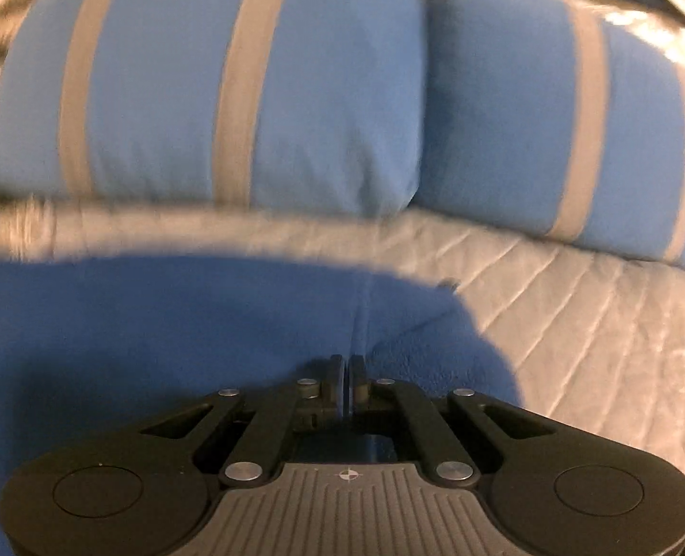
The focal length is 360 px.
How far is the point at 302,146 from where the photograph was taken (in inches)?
13.27

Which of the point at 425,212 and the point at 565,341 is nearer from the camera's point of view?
the point at 565,341

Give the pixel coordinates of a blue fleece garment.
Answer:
[168, 348]

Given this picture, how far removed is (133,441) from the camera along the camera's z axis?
0.062 metres

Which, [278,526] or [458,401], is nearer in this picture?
[278,526]

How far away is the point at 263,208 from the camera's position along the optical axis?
1.236ft

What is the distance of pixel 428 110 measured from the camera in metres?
0.346

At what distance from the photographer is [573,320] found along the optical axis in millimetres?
284

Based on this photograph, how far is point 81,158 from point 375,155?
33.2 cm

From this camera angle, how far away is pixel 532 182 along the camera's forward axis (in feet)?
1.166

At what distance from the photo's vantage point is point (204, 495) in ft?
0.165

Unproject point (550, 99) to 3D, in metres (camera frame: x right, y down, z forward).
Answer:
(0.235, -0.204, 0.315)

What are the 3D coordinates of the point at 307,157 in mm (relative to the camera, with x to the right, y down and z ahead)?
(-35, -121, 343)

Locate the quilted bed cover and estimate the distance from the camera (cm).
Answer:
[589, 329], 27.6 cm

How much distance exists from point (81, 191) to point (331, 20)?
0.344m

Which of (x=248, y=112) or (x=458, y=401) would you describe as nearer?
(x=458, y=401)

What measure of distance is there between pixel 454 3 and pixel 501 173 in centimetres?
20.9

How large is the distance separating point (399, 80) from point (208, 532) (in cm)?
39.1

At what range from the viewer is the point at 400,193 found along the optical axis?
373 millimetres
